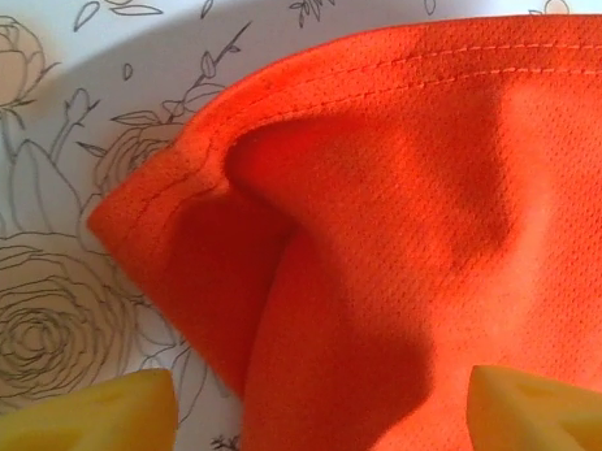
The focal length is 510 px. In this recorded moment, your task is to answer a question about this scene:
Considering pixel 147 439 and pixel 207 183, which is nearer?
pixel 147 439

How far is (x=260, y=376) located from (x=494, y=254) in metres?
0.056

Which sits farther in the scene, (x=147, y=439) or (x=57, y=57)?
(x=57, y=57)

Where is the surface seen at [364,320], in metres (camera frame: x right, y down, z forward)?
(0.013, 0.019, 0.101)

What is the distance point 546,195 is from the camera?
0.107m

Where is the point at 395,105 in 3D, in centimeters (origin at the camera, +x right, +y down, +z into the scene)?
(2.0, -2.5, 10.6)

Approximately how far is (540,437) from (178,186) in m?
0.076

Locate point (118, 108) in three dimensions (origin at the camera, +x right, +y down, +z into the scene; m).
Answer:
(-0.041, -0.026, 0.112)

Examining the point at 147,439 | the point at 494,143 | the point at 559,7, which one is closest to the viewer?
the point at 147,439

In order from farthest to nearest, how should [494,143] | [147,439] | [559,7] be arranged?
[559,7] → [494,143] → [147,439]

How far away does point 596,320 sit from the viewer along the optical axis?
11.5cm

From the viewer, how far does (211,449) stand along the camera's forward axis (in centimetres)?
11.9

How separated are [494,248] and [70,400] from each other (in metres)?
0.082

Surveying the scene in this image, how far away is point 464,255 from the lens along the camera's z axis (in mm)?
102

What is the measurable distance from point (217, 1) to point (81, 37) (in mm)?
33

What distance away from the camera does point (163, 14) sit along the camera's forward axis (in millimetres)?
116

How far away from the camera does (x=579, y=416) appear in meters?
0.071

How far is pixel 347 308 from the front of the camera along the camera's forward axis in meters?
0.102

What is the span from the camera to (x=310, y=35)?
130mm

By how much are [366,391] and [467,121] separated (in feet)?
0.195

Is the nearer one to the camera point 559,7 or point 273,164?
point 273,164

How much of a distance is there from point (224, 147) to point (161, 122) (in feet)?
0.065

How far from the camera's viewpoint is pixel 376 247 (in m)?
0.101
